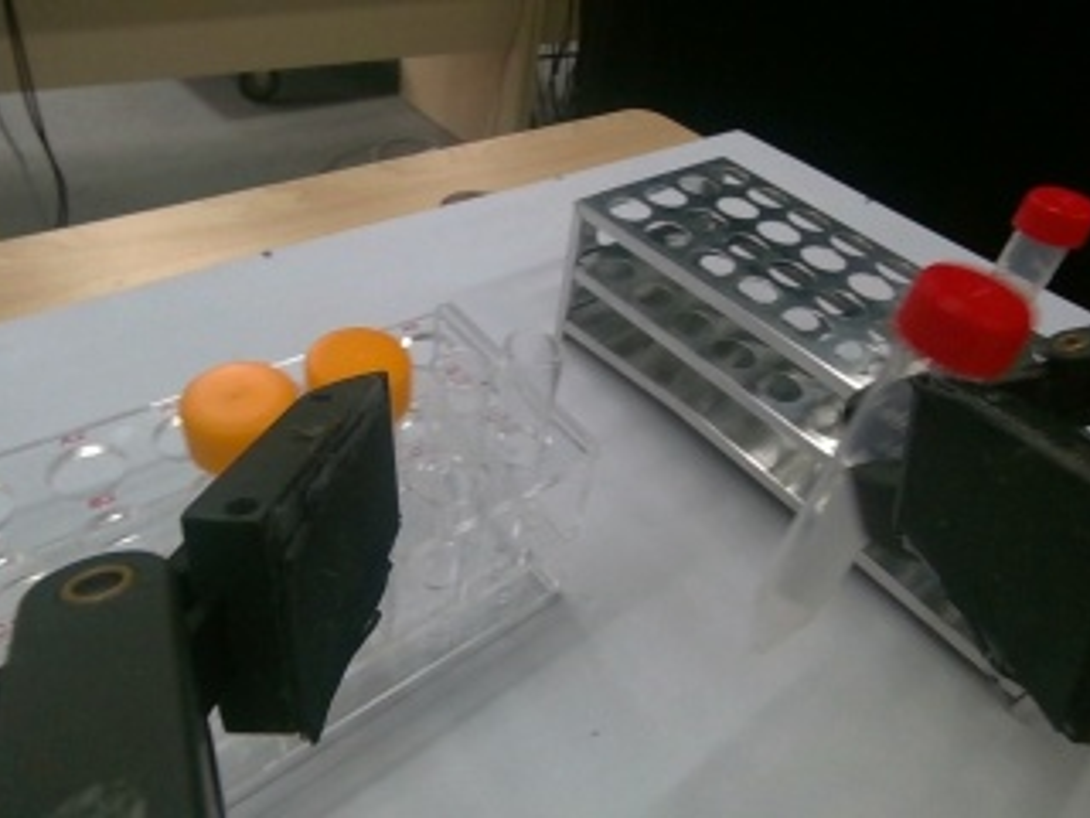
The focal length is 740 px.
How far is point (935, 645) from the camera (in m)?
0.264
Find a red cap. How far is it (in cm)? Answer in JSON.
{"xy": [965, 315], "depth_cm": 12.2}
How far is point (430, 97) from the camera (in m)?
2.125
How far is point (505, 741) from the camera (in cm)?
21.7
